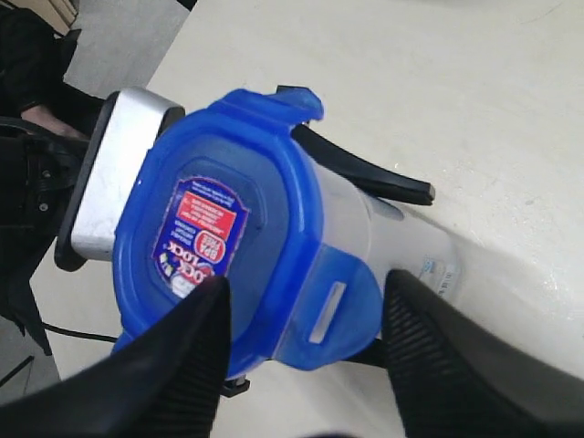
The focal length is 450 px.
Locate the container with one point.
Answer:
(392, 237)

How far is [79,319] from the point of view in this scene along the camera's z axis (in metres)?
0.518

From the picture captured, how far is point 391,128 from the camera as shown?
0.335 metres

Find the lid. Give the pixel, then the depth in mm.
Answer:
(220, 229), 144 mm

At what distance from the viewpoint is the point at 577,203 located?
0.812 feet

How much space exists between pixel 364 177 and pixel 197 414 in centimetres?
14.2

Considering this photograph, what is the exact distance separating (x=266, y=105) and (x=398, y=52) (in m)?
0.237

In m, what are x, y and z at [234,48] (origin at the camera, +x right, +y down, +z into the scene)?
(-0.061, -0.164, 0.485)

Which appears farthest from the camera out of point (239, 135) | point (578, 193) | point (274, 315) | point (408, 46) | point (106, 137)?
point (408, 46)

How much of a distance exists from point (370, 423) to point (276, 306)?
0.198m

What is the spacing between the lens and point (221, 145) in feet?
0.501

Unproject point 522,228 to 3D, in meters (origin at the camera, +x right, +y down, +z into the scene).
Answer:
(0.133, 0.015, 0.261)

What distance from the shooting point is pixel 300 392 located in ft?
1.043

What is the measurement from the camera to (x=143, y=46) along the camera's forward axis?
2151 millimetres

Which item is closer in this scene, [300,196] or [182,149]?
[300,196]

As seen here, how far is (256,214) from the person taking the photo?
0.452ft

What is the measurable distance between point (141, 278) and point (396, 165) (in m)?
0.213

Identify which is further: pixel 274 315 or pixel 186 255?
pixel 186 255

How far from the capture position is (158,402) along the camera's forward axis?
0.062 m
